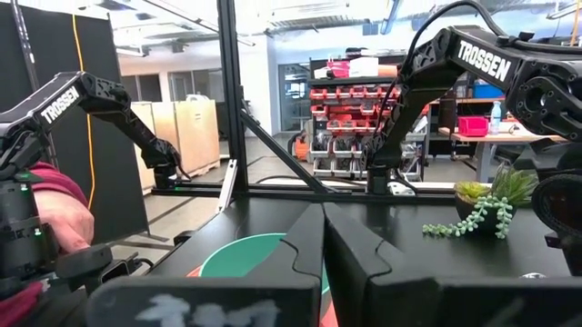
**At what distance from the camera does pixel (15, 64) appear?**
Approximately 67.4 inches

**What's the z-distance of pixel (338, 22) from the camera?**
Approximately 179.7 inches

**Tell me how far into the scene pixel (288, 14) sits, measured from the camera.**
Approximately 173.4 inches

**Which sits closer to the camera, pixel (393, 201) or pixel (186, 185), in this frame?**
Pixel (393, 201)

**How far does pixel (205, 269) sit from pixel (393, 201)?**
Approximately 20.0 inches

